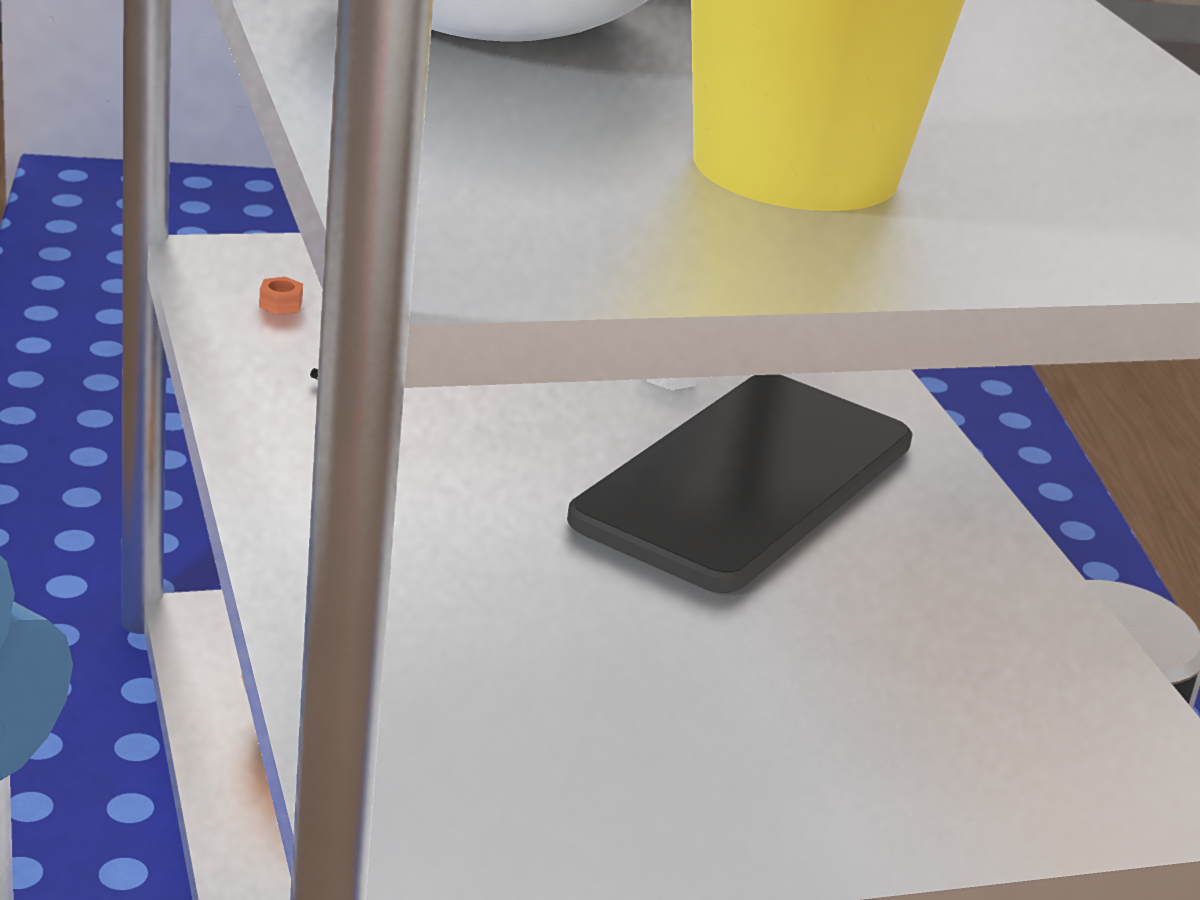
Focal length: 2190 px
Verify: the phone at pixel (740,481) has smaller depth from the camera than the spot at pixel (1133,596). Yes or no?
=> yes
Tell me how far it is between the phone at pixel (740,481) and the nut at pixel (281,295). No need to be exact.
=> about 210 mm
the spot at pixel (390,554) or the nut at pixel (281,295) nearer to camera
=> the spot at pixel (390,554)
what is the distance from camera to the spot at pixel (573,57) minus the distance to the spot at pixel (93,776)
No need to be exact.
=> about -287 mm
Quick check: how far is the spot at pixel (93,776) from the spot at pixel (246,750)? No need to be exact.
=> about 65 mm
